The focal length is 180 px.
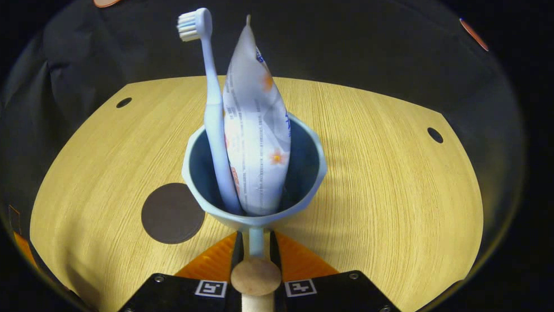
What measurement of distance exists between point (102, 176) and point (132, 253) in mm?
175

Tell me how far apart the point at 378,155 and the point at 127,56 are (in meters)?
0.732

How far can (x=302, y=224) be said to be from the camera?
19.7 centimetres

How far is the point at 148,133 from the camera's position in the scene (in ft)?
0.908

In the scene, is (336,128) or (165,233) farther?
(336,128)

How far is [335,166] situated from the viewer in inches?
10.05

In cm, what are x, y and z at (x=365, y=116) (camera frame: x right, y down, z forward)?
(19.3, -9.5, 35.0)

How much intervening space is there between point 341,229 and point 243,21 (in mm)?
477

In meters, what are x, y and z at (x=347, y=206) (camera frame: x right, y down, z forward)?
(0.094, 0.074, 0.216)

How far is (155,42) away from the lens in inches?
12.70

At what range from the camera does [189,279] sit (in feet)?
0.195

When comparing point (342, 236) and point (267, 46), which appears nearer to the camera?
point (342, 236)

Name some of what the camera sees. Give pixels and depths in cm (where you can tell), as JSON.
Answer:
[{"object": "dark round coaster", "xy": [172, 214]}, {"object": "white toothpaste tube", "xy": [258, 134]}, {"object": "wooden desk", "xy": [386, 184], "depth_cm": 24.0}, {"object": "light blue toothbrush", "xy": [209, 101]}, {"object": "pale blue cup", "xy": [308, 168]}]

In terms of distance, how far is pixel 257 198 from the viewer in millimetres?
107

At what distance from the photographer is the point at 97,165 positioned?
21.5 cm

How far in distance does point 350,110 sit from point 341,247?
0.999ft

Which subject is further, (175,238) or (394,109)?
(394,109)

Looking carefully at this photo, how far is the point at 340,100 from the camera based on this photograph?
1.257ft
